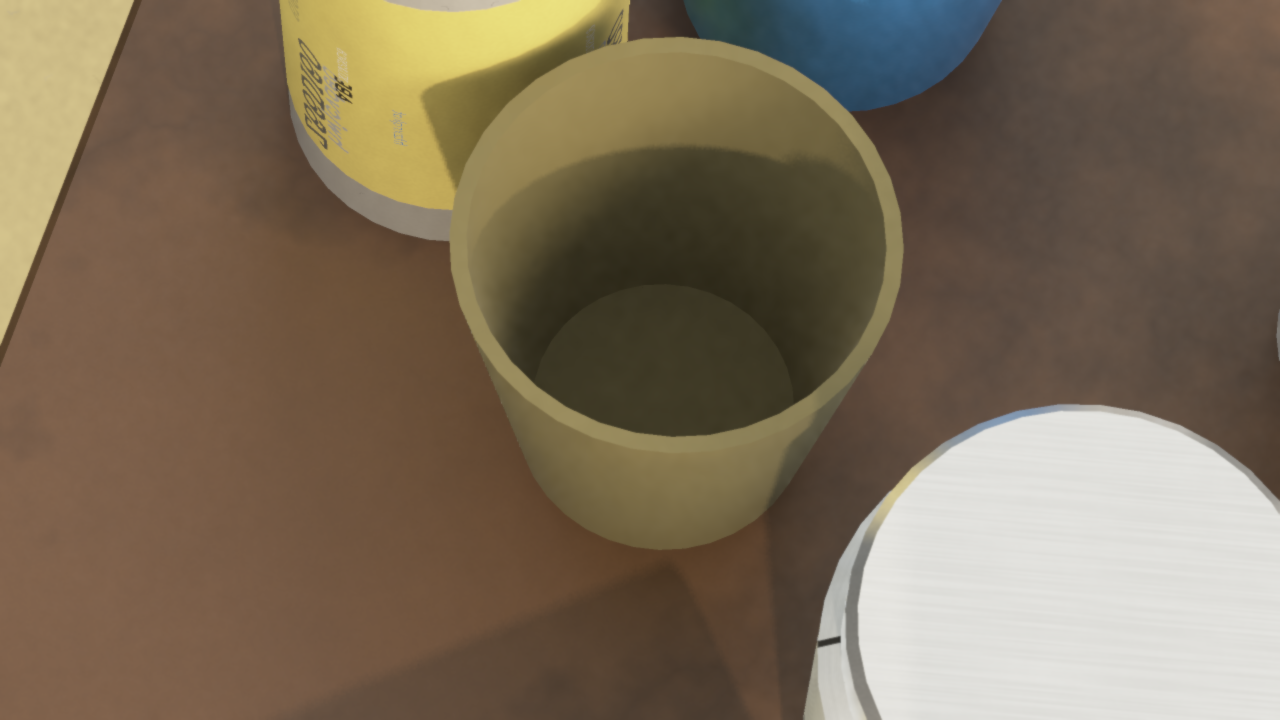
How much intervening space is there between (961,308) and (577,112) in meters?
0.102

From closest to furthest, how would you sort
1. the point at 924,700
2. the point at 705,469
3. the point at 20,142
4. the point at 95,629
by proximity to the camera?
the point at 924,700 → the point at 705,469 → the point at 95,629 → the point at 20,142

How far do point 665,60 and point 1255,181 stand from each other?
0.142 meters

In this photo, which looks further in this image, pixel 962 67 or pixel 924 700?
pixel 962 67

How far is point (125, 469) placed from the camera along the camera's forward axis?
92.1 centimetres

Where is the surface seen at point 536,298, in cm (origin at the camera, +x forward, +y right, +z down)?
(91.2, -1.9, -1.1)

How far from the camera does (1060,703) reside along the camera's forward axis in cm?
79.9

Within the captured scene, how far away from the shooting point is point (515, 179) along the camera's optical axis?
87.6 cm

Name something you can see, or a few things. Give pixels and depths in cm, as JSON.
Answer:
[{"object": "cup", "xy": [673, 280], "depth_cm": 93.3}]

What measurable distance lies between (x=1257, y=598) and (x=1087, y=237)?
15.2 centimetres

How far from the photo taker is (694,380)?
0.927 metres

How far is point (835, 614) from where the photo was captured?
823 mm

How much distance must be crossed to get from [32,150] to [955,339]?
3.264ft

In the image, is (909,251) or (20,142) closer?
(909,251)

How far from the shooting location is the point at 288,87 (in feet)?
3.075

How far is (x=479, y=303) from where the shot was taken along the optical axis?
856 mm

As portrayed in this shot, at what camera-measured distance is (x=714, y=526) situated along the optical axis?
35.60 inches

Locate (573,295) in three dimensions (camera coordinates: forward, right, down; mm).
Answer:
(925, -13, -12)
